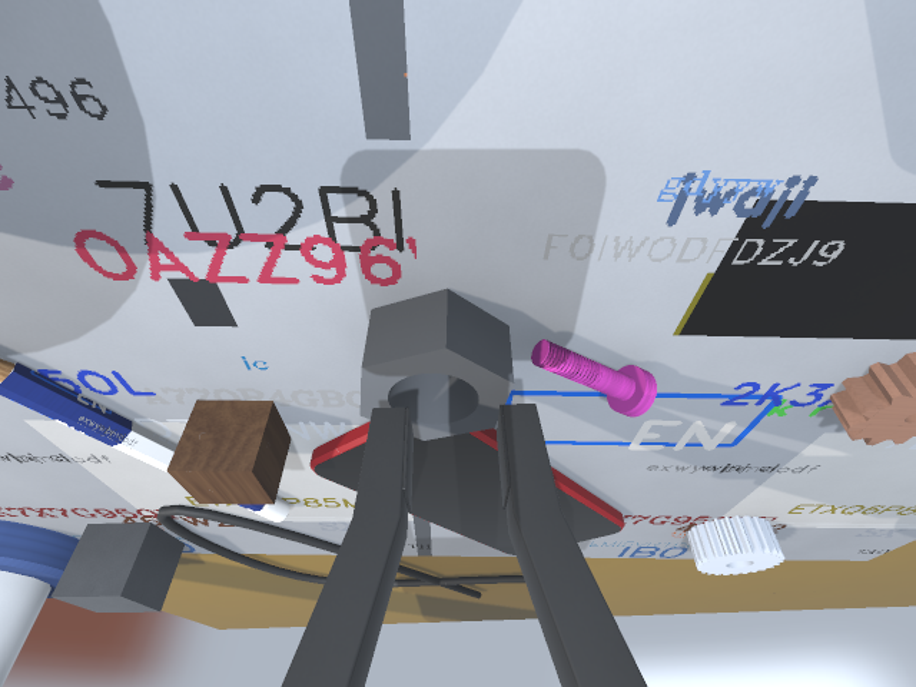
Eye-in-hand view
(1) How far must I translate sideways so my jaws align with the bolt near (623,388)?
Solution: Close to 50 millimeters right.
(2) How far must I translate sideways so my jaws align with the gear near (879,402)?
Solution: Close to 130 millimeters right.
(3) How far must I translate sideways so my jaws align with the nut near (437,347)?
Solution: Close to 4 millimeters left.
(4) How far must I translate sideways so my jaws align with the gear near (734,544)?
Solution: Close to 139 millimeters right.
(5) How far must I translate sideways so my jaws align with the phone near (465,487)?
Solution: Close to 5 millimeters right.
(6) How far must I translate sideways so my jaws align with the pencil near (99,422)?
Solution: Close to 121 millimeters left.
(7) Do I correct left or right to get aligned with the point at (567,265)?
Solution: Should be right.
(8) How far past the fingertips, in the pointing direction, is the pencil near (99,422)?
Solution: Close to 22 millimeters.
